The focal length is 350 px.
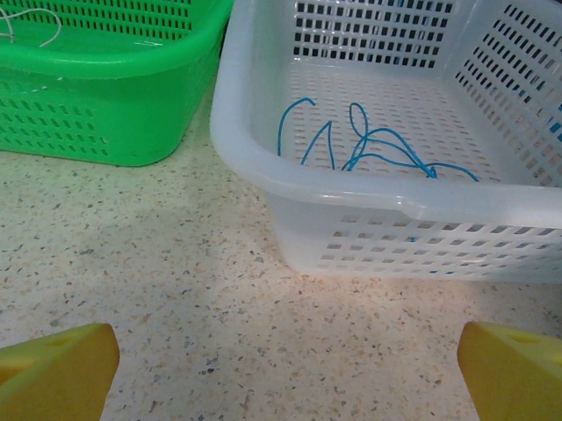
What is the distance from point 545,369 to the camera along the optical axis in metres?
0.066

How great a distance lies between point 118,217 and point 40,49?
100 millimetres

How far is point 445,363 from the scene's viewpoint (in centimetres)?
17.6

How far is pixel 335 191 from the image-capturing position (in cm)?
10.3

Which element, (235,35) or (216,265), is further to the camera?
(216,265)

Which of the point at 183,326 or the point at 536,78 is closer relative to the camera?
the point at 183,326

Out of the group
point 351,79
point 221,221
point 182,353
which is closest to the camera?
point 182,353

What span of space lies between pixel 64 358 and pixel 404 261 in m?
0.146

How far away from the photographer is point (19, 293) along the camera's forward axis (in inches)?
7.05

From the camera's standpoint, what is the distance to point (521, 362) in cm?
7.1

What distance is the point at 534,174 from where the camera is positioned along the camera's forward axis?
267mm

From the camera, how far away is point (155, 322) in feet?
0.578

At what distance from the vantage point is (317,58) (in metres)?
0.382

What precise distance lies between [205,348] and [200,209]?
0.313 ft

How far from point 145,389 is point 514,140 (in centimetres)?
32.7

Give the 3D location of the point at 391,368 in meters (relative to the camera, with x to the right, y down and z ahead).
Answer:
(0.055, 0.078, 0.172)

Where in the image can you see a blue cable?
[369,145]

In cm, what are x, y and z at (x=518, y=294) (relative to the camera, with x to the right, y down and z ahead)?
(14.7, 5.0, 21.2)
